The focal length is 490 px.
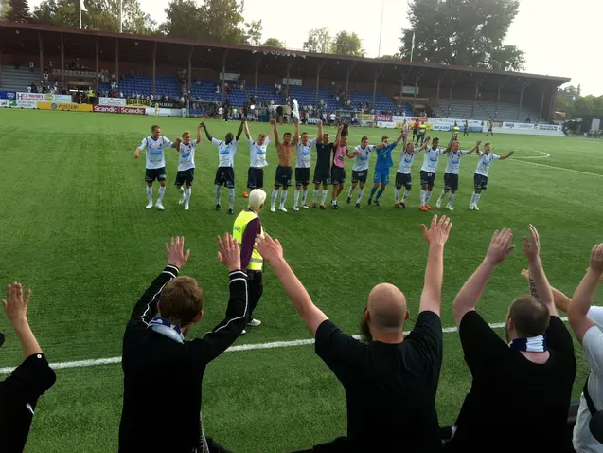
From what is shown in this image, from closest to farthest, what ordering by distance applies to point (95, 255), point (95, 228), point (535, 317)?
1. point (535, 317)
2. point (95, 255)
3. point (95, 228)

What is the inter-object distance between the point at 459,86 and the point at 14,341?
68334mm

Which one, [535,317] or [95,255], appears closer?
[535,317]

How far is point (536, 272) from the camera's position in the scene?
3.49 metres

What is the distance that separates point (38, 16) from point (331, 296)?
83434 mm

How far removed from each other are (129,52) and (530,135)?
4364cm

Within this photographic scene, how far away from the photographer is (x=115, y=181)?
15.1m

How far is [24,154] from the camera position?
1791 cm

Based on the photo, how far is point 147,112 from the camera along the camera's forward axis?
143 feet

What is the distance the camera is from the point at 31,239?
9464mm

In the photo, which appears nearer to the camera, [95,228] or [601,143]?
[95,228]

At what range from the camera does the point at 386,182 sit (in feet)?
47.6

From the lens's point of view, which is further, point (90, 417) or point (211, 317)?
point (211, 317)

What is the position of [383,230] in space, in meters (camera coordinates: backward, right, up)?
(-11.81, 2.00, -0.10)

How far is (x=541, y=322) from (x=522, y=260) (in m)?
8.06

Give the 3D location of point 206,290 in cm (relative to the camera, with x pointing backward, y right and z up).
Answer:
(-763, -149, -100)

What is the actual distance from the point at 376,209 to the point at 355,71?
48.9 m

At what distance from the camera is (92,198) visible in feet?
42.4

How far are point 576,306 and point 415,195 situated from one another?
13579 mm

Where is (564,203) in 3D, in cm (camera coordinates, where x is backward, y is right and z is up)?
(-1627, 882, 78)

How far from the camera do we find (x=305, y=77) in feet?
197

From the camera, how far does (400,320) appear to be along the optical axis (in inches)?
101

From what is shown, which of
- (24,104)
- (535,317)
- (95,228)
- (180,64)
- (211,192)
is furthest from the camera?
(180,64)
